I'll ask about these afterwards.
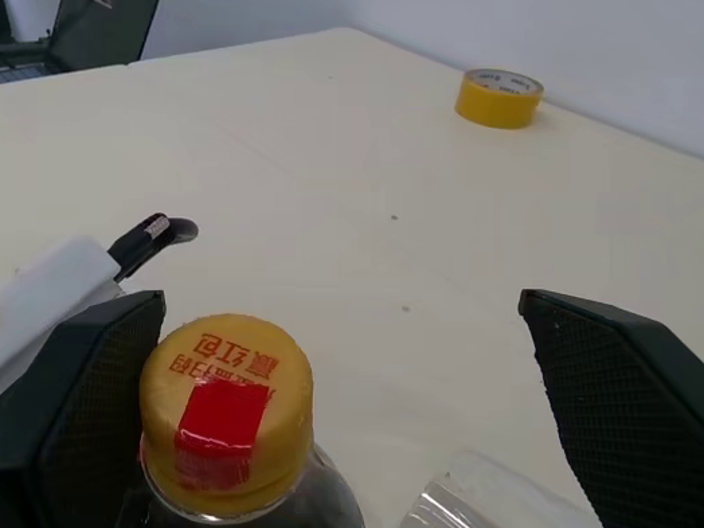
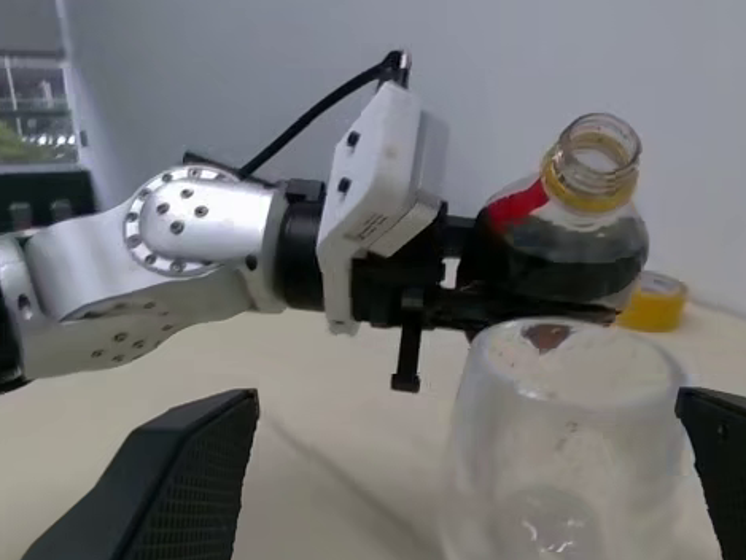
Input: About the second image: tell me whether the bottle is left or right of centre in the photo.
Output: right
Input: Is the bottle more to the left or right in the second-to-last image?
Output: left
